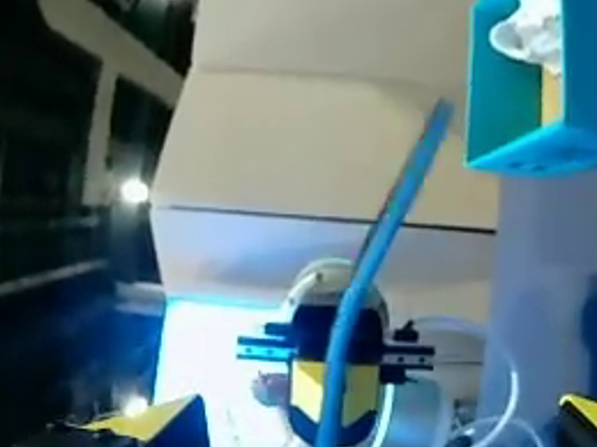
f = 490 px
**Question:** What's the distance from my viewpoint to the surface at <275, 282> (m)? Round it. Leave out the unit.
**Answer:** 2.1

**Question:** Which one is more distant from the lens: the surface at <74, 388> or the surface at <432, 289>?
**Answer:** surface at <74, 388>

**Question:** Depth of the surface at <492, 323> from the viewer (m)? Round it. Leave out the unit.
**Answer:** 1.0

**Question:** What depth would a depth sensor at the camera report for the surface at <466, 270> (m)? Round it. Leave out the unit.
**Answer:** 2.0

**Question:** Less than 1 m between the lens and the surface at <409, 266>?
**Answer:** no

**Question:** Could you tell me how far apart the surface at <409, 266> and the surface at <275, 282> really are (m)? Round it. Leave out the unit.
**Answer:** 0.6

